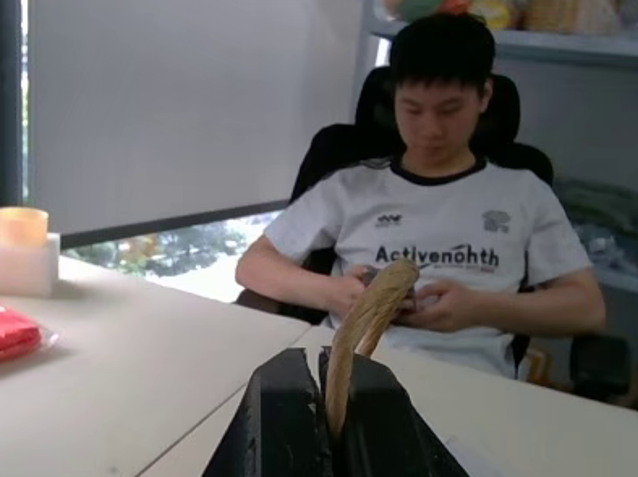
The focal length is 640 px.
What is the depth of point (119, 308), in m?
0.758
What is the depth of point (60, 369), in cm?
58.4
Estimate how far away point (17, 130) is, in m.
1.010
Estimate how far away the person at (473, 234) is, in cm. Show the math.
Physical span ~ 46.8 cm
Opposite edges: (369, 160), (603, 326)
Apparent span = sqrt((603 - 369)**2 + (326 - 160)**2) = 287 px
Depth = focal length * physical span / apparent span = 640 * 46.8 / 287 = 104.4 cm
